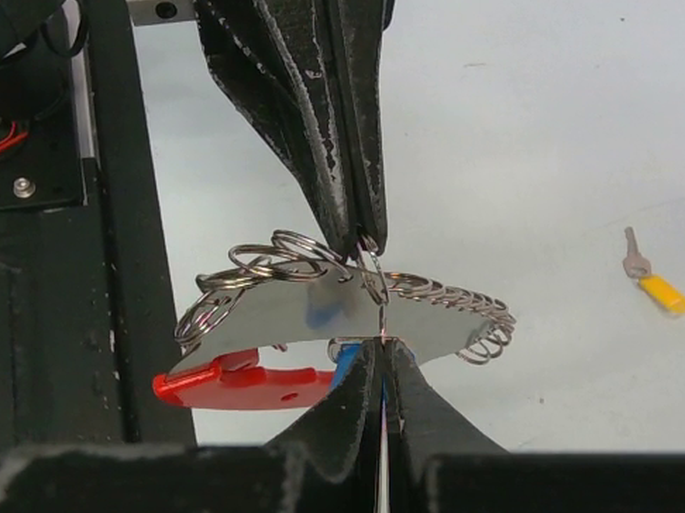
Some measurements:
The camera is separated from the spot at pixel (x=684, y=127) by 55.0 centimeters.
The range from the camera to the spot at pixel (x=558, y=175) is 49.9 centimeters.
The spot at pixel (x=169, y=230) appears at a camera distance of 42.5 centimeters.
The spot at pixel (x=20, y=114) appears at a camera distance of 42.5 centimeters.
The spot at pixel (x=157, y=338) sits 38.8 centimeters from the camera.
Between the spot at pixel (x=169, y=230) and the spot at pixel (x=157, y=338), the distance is 8.5 centimeters.
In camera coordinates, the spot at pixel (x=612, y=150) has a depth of 52.2 centimeters.
